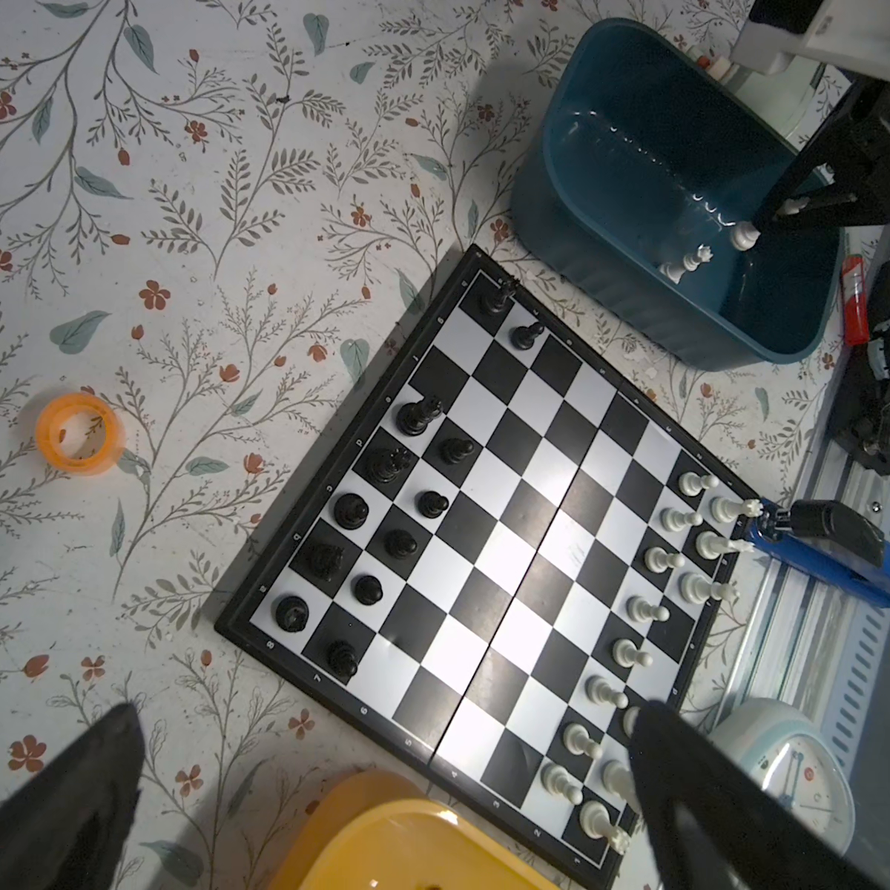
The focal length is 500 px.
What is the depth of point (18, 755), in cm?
24.8
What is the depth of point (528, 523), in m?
0.324
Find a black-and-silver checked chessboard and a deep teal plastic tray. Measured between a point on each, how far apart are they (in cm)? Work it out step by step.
Black-and-silver checked chessboard: at (497, 622), depth ≈ 30.8 cm
Deep teal plastic tray: at (655, 162), depth ≈ 41.6 cm
Offset across the image ≈ 35.8 cm
Depth offset = 41.6 - 30.8 = 10.8 cm
Distance = √(offset across the image² + depth offset²) = √(35.8² + 10.8²) = 37.4 cm
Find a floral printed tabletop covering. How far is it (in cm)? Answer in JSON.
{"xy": [2, 205], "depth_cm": 28.2}
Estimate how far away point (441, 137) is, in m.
0.368
